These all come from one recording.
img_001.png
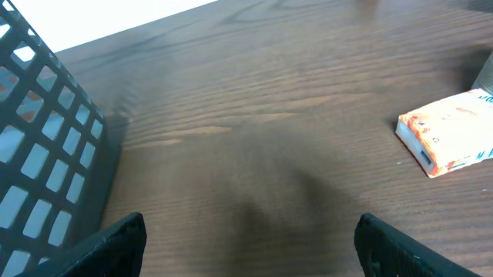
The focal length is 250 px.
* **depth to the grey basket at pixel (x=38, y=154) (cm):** 19.1
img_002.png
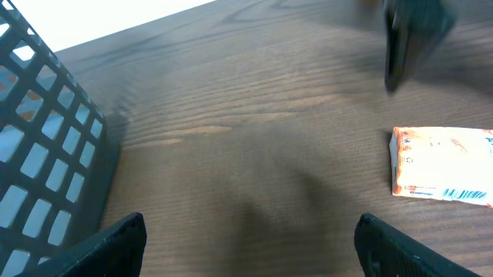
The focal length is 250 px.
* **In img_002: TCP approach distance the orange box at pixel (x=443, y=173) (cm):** 7.6
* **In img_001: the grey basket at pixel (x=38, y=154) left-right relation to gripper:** left
